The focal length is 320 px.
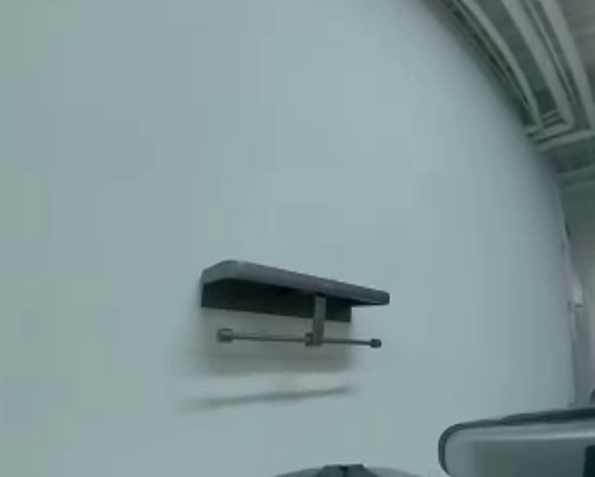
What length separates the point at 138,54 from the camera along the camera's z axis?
461 mm

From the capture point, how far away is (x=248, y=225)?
495 mm

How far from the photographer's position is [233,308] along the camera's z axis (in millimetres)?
442

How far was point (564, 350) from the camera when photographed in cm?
165.1

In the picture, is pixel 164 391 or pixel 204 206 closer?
pixel 164 391

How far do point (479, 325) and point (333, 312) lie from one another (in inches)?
24.43

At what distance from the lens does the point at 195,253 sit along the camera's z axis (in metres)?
0.435

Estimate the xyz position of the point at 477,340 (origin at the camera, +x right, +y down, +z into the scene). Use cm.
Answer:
(55.3, 29.8, 85.4)

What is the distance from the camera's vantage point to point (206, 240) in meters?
0.449

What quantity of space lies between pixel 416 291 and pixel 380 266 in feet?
0.447

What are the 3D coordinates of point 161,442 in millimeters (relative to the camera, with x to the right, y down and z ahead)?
(-176, 242, 335)

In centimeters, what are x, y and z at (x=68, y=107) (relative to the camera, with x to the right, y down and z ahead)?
(-29.9, -18.2, 38.5)

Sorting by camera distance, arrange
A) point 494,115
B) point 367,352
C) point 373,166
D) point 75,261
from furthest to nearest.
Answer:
point 494,115
point 373,166
point 367,352
point 75,261

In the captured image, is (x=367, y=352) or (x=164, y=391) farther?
(x=367, y=352)

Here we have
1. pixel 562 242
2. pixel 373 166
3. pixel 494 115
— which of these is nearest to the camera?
pixel 373 166

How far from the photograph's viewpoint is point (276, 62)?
0.623 meters

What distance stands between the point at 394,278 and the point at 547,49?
1839 millimetres

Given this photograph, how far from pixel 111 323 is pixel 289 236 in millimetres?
293

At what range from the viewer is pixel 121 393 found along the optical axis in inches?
13.03

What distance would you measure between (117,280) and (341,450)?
1.469 feet

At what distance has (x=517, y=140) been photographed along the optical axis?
1.764 meters

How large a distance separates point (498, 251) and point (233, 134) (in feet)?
3.537

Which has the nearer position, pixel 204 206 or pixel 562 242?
pixel 204 206
